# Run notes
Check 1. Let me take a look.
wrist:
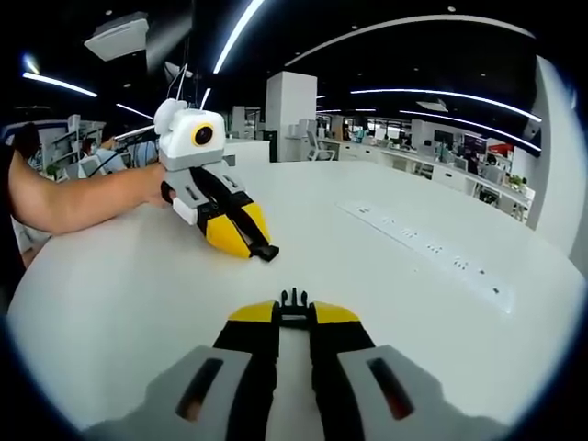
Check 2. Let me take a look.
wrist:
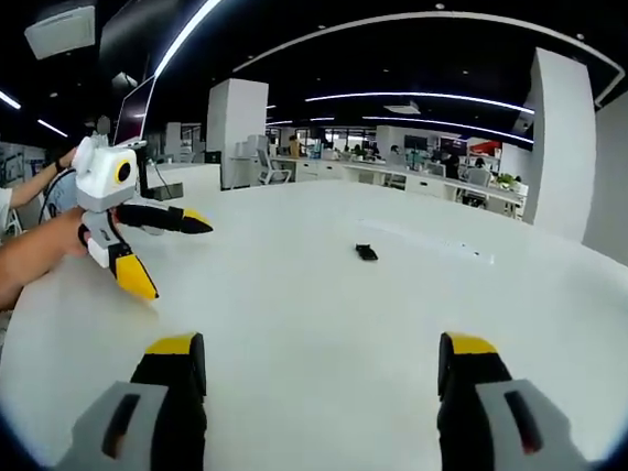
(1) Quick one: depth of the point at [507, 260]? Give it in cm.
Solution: 28.8 cm
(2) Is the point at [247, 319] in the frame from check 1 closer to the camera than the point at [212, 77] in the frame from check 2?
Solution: yes
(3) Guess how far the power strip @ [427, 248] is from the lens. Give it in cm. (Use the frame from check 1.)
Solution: 19.1 cm
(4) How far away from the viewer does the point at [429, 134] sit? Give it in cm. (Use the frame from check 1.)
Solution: 365.9 cm
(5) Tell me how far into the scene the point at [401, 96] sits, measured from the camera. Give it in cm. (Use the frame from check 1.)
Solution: 372.0 cm
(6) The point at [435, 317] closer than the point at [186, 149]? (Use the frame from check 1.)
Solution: yes
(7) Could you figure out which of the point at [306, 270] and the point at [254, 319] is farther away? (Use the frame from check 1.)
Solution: the point at [306, 270]
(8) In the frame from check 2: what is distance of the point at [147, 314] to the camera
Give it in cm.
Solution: 15.9 cm
